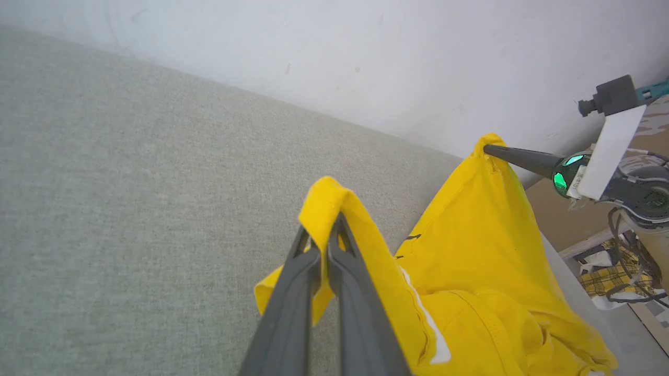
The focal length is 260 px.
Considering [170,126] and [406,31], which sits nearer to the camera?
[170,126]

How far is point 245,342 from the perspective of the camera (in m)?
0.143

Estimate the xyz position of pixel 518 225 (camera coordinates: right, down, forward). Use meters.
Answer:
(0.221, 0.032, 0.303)

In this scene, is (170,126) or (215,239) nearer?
(215,239)

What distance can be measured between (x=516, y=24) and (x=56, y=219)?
72.9 centimetres

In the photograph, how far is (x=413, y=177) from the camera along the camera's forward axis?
38.0 cm

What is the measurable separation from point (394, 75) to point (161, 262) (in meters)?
0.529

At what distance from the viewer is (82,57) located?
0.766ft

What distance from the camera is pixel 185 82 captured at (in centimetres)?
28.3

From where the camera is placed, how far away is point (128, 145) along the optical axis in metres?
0.187

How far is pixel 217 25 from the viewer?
15.33 inches

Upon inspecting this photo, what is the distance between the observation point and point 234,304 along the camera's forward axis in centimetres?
15.2

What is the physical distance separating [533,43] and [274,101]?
0.586 m

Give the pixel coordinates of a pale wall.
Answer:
[366, 63]

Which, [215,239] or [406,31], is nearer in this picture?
[215,239]

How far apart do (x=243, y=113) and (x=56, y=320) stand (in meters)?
0.238

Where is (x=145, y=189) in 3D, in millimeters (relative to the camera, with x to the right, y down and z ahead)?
(-128, -6, 170)

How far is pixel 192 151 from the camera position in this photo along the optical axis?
212mm
